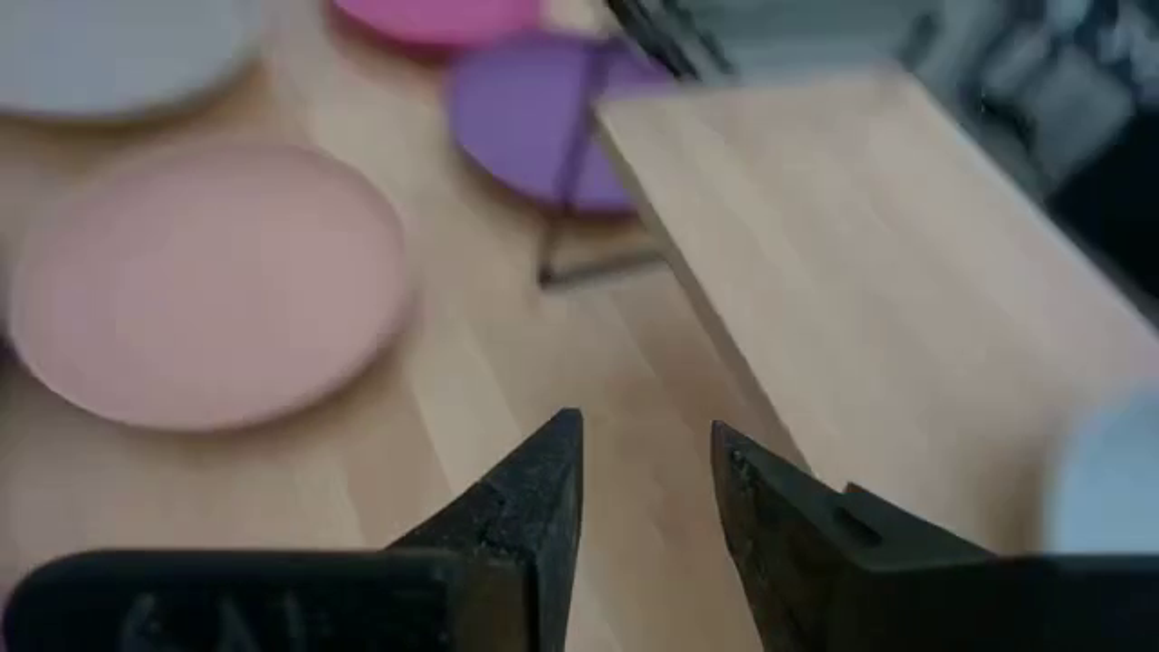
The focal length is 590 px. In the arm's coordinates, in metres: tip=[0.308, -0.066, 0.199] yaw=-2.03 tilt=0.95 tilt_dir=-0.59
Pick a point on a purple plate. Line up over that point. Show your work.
Purple plate: at (520, 98)
Where the gripper would land: (526, 604)
Gap right in the image ≈ -0.027 m
Gap up in the image ≈ 0.357 m
Image right, in the arm's axes = (cos(yaw), sin(yaw)) = (cos(-2.03), sin(-2.03)) = (-0.443, -0.896)
Image up, in the arm's axes = (-sin(yaw), cos(yaw)) = (0.896, -0.443)
Move = gap right × image right + gap up × image up = -0.027 × (-0.443, -0.896) + 0.357 × (0.896, -0.443) = (0.332, -0.134) m
Goal = tip + move = (0.308, -0.066) + (0.332, -0.134) = (0.640, -0.200) m
Distance to move = √(0.332² + (-0.134)²) = 0.358 m
Lined up already (within 0.02 m)? 0.358 ≥ 0.02, so no
